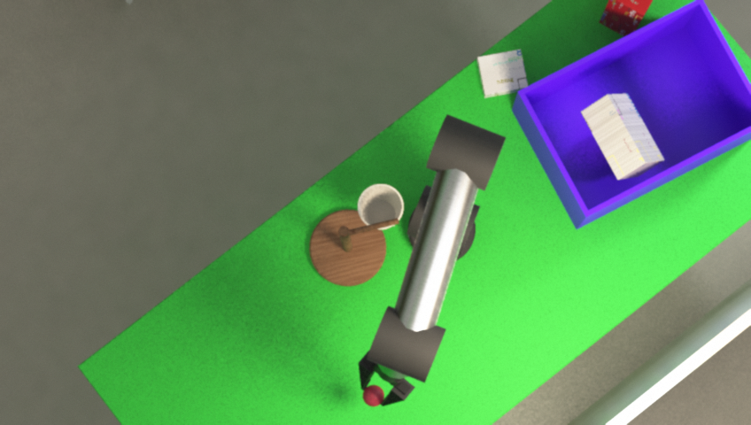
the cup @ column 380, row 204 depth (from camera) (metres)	3.14
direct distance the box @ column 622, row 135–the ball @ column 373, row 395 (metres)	0.65
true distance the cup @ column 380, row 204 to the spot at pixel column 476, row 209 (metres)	0.20
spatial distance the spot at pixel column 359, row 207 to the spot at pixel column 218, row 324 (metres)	0.38
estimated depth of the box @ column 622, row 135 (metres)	3.07
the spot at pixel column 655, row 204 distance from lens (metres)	3.23
